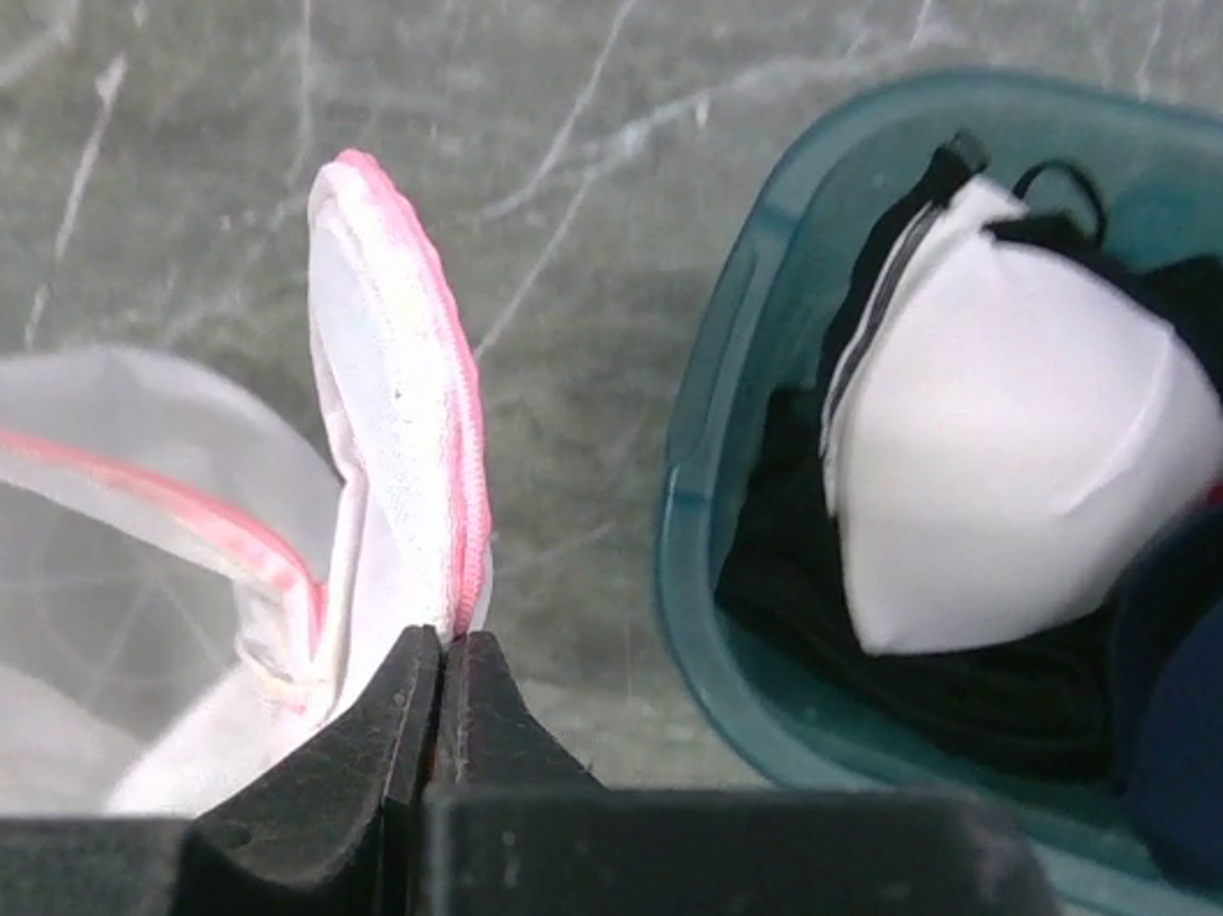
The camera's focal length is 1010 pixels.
For the white bra cup, the width is 12 cm.
A straight line from the teal tub seen at (x=720, y=470) to the white bra cup seen at (x=1009, y=429) would be 8 cm long.
